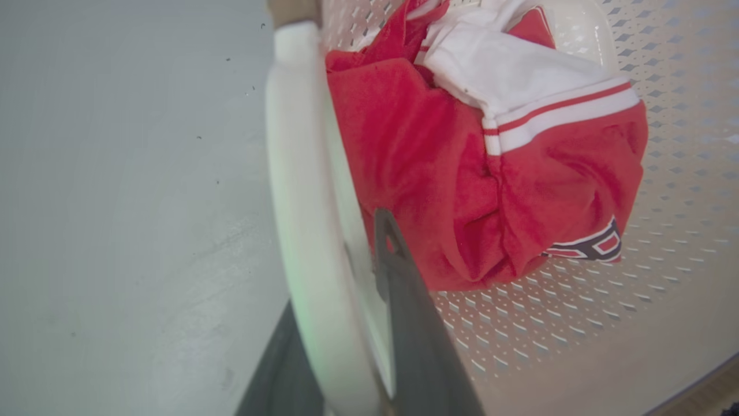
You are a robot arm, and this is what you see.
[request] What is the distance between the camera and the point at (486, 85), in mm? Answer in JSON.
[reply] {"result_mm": 149}
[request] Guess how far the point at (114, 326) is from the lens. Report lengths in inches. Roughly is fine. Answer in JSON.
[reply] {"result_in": 8}
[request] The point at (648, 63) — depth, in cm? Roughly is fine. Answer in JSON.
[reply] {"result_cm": 22}
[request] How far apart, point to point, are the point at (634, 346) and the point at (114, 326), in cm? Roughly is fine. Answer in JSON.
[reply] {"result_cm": 34}
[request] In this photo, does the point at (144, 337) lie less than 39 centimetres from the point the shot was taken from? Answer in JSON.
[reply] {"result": true}
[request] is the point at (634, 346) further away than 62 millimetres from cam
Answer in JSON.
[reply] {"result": true}
